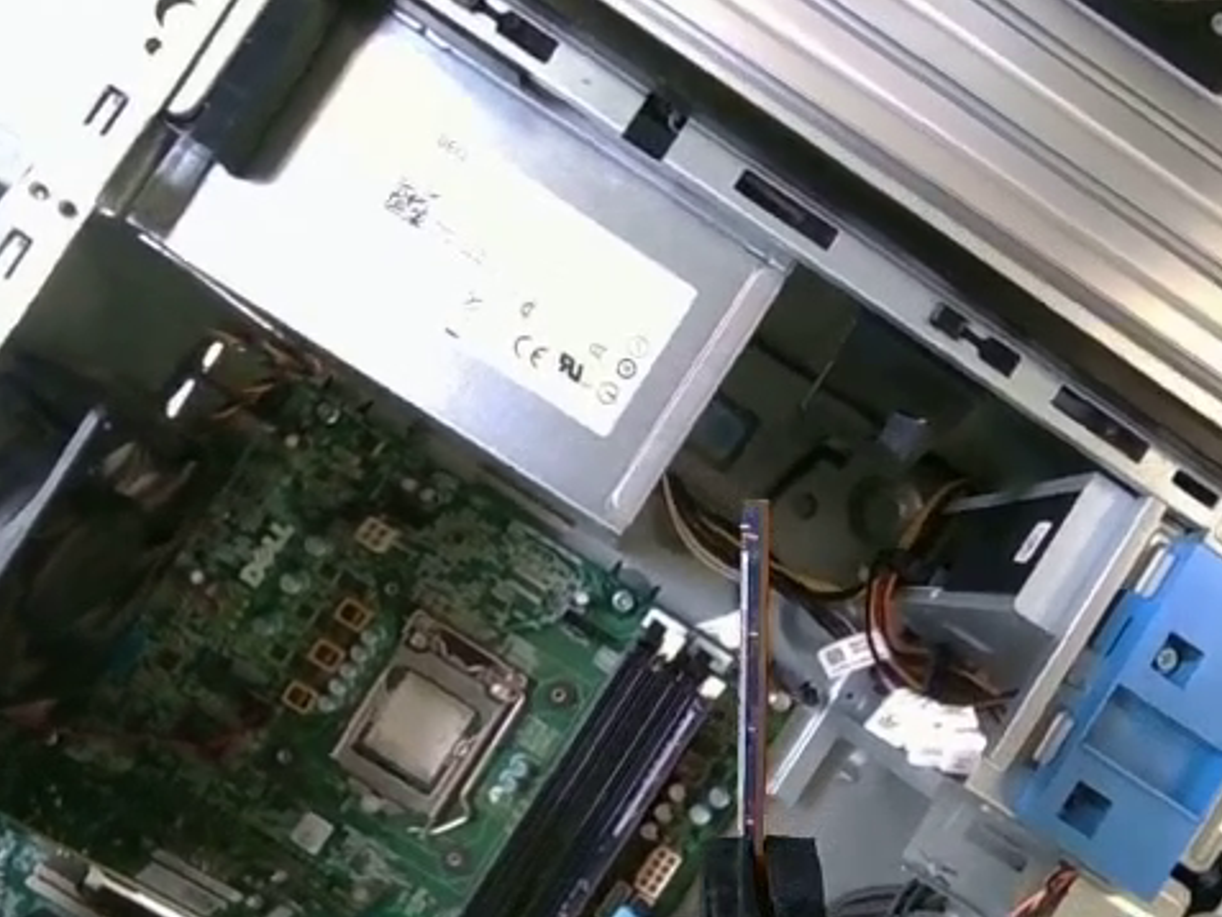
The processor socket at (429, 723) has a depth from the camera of 38.1 cm.
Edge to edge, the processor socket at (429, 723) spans 5.0 cm.
